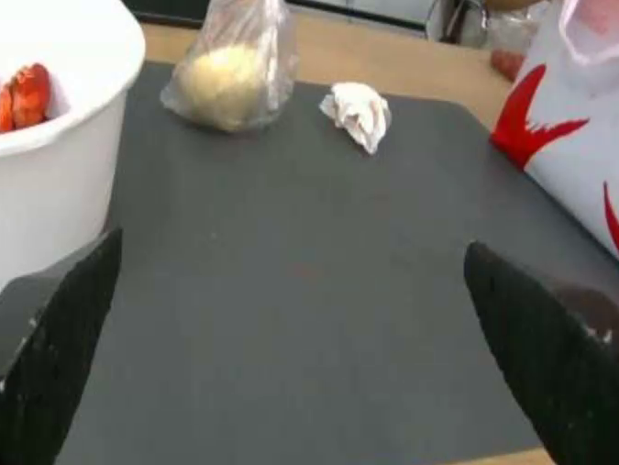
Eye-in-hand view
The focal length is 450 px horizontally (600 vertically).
### Estimate the camera's range to the spot at (548, 326).
[1] 98 millimetres [2] 140 millimetres
[1] 98 millimetres

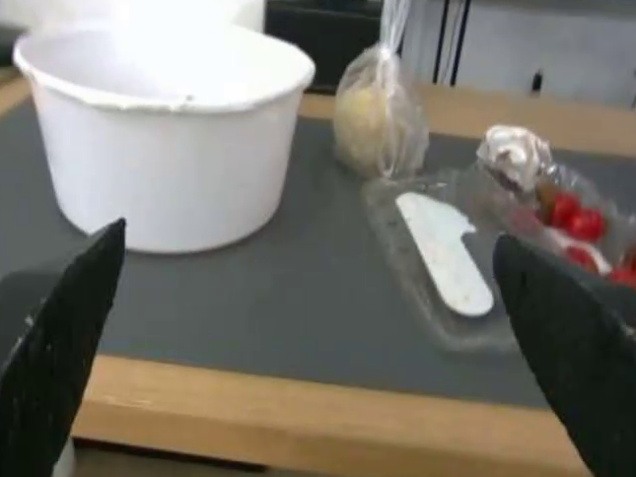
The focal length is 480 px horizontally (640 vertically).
### Estimate the camera's range to the spot at (474, 306).
[1] 337 millimetres [2] 689 millimetres [3] 1409 millimetres [4] 165 millimetres
[1] 337 millimetres

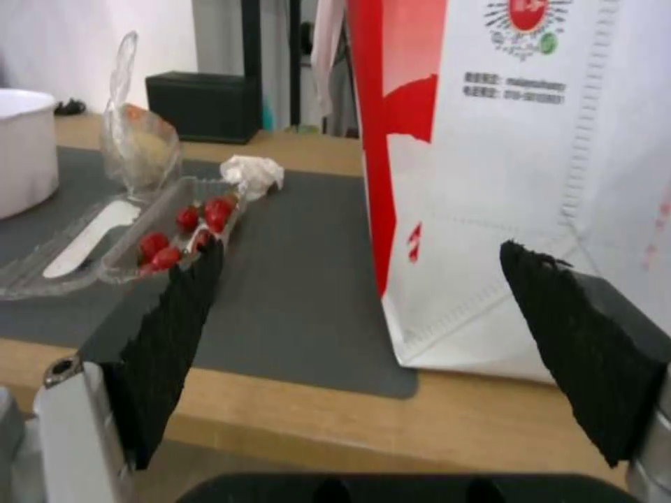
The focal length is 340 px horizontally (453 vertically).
### Estimate the camera's range to the takeout bag @ (517, 175).
[1] 215 millimetres [2] 303 millimetres
[1] 215 millimetres

